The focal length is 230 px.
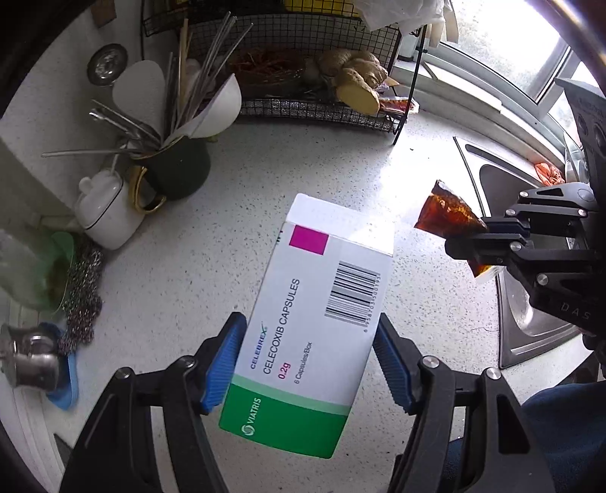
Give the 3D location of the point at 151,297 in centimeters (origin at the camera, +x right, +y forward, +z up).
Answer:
(-16.5, 20.4, -4.4)

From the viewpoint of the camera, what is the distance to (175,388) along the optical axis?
0.054 metres

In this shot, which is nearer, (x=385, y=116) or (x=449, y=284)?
(x=449, y=284)

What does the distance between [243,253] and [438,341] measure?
0.229 m

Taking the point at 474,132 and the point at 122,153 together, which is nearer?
the point at 122,153

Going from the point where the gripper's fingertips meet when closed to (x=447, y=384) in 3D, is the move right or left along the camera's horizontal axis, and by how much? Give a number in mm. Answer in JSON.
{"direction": "right", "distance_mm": 46}

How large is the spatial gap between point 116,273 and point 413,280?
34.5 cm

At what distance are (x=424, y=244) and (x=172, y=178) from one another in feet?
0.953

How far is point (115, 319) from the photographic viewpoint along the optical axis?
0.622 ft

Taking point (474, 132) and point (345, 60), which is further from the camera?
point (474, 132)

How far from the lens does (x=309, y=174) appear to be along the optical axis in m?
0.268

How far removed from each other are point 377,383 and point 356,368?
0.460 ft

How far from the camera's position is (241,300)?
21.2 centimetres

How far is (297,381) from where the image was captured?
84 millimetres

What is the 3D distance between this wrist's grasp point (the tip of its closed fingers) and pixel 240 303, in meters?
0.102

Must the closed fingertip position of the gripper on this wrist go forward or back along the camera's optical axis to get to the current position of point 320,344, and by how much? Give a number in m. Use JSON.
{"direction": "back", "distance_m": 0.041}

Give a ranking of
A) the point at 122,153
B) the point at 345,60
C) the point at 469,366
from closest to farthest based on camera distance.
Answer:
the point at 122,153
the point at 469,366
the point at 345,60

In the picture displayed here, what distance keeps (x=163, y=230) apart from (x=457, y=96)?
1.810 feet

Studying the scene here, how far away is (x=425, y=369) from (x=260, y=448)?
19.7 centimetres

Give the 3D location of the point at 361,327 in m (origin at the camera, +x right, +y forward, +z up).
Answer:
(0.023, 0.093, -0.030)

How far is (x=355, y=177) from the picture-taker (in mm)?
271

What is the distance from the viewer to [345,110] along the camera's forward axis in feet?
0.873

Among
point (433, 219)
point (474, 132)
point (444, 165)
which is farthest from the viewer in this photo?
point (474, 132)

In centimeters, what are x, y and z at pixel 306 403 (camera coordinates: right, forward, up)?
(0.0, 8.0, -5.9)

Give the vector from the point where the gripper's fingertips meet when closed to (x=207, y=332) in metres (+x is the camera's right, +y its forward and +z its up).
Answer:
(-0.095, 0.069, -0.038)

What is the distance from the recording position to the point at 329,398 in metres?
0.081

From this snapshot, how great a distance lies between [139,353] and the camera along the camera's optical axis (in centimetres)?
18.2
